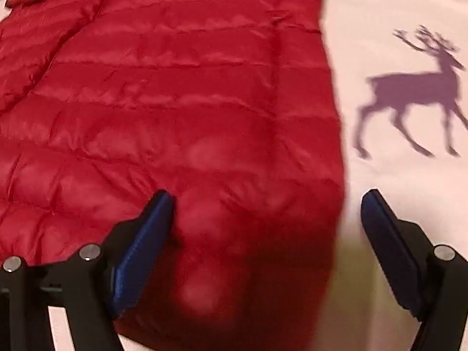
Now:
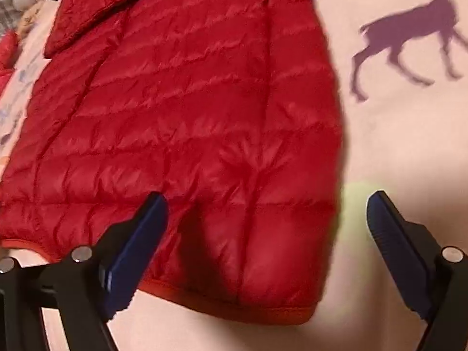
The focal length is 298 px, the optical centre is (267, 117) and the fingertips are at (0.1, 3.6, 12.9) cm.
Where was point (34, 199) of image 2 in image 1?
out of view
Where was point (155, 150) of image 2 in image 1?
[134, 169]
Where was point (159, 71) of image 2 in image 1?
[143, 67]
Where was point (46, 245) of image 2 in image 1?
out of view
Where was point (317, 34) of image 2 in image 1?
[327, 76]
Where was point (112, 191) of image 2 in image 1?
[74, 205]
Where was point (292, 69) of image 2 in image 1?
[302, 110]
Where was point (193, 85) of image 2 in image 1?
[186, 98]
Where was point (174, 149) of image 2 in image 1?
[158, 174]
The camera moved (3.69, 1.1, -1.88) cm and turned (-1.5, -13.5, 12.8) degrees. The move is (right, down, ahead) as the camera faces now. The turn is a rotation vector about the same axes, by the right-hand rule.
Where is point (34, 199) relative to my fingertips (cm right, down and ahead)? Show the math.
Same point in image 1: out of view, so can't triangulate
Depth by eye ~ 16.6 cm
Right of the camera ~ -17.4 cm
Down from the camera ~ 6.1 cm
From the fingertips = (right, down, depth) - fingertips = (-17.4, 6.1, 16.6) - (0.1, 3.6, 12.9) = (-17.5, 2.5, 3.7) cm
Would the fingertips close on that exact spot? no
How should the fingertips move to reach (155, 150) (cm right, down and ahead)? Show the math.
Same point in image 1: (134, 169)
Lens distortion: large, but it has little effect on this depth
Without the rotation = (134, 169) rotated by (1.5, 13.5, -12.8) degrees = (224, 176)
Parallax in x = 224 - 155 = 69 px
Pixels from centre = 224 - 267 = -43 px
Depth = (focal length * move right - pixels from centre * move ahead) / parallax = (298 * 3.69 - (-43) * (-1.88)) / 69 = (1099.62 - 80.84) / 69 = 1018.78 / 69 = 14.8 cm
Right of the camera ~ -5.8 cm
Down from the camera ~ 1.7 cm
From the fingertips = (right, down, depth) - fingertips = (-5.8, 1.7, 14.8) - (0.1, 3.6, 12.9) = (-5.9, -1.9, 1.9) cm
Would the fingertips close on that exact spot? no
